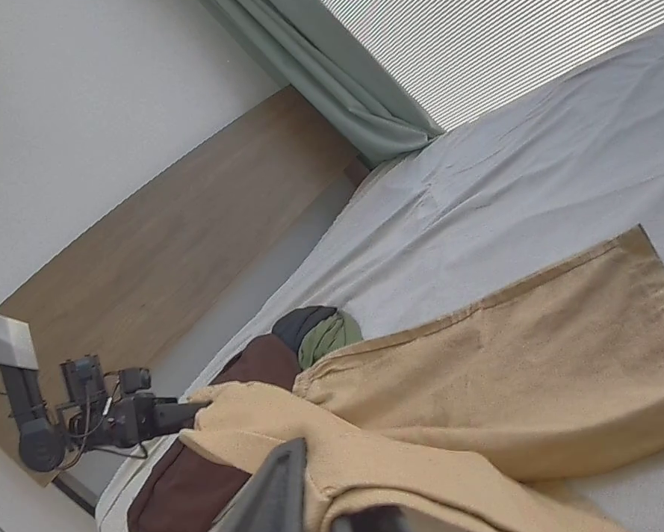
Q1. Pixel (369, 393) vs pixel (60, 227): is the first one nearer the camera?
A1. yes

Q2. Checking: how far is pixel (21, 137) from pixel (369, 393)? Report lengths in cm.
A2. About 114.4 cm, straight-line.

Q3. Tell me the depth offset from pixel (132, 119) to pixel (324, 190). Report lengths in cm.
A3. By about 30.8 cm.

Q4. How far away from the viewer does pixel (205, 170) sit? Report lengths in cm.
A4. Its depth is about 115.5 cm.

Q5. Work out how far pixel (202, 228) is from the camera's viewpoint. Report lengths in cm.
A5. Roughly 110.9 cm.

